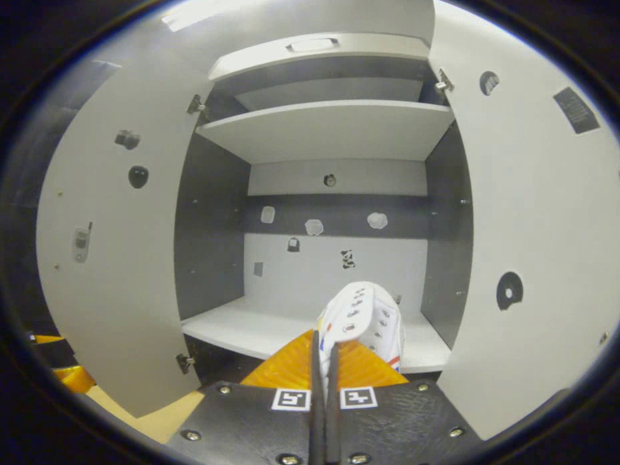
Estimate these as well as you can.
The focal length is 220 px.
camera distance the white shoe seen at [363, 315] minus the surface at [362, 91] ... -0.280 meters
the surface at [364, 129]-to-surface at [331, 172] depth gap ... 0.192 meters
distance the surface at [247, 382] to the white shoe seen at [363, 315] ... 0.095 meters
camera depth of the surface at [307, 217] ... 0.582 meters
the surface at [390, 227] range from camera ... 0.525 meters
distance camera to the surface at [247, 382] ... 0.072 meters
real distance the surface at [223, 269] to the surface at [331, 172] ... 0.414 meters
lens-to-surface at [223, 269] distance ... 0.519 meters
